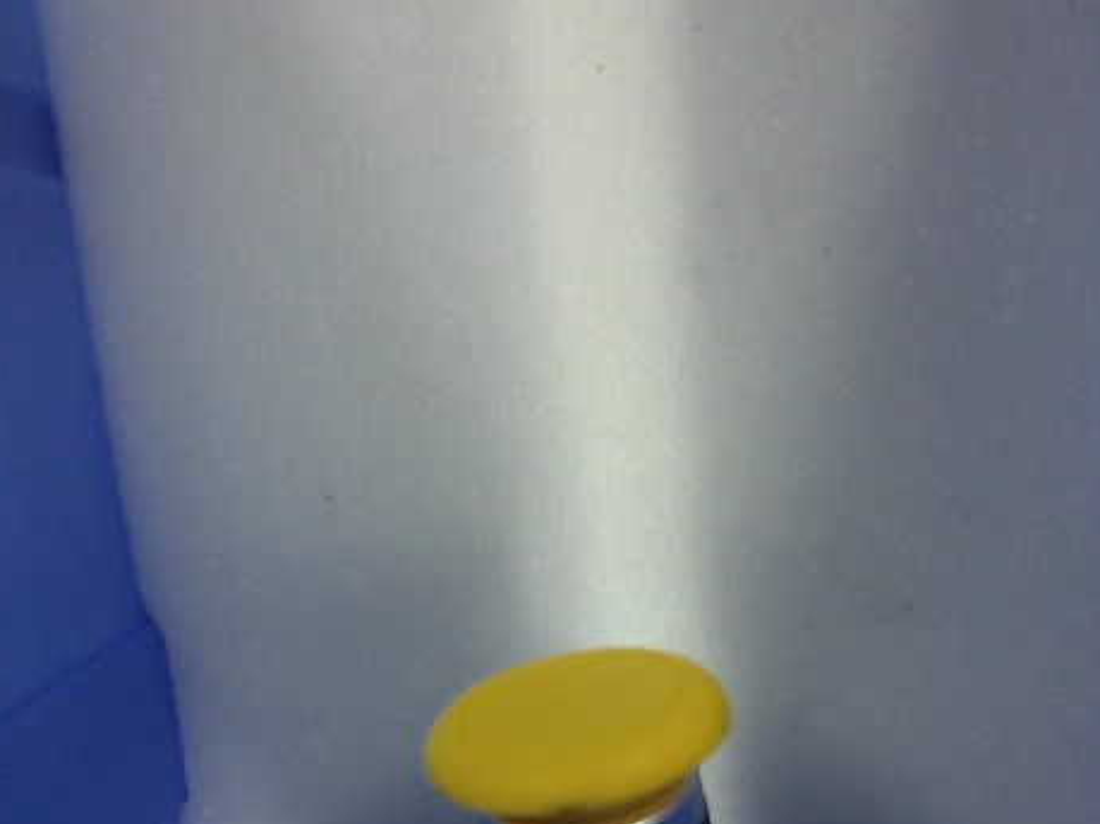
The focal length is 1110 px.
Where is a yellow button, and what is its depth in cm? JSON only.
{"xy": [588, 734], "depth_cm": 14.3}
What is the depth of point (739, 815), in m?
0.19
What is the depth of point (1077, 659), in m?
0.18
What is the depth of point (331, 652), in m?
0.19
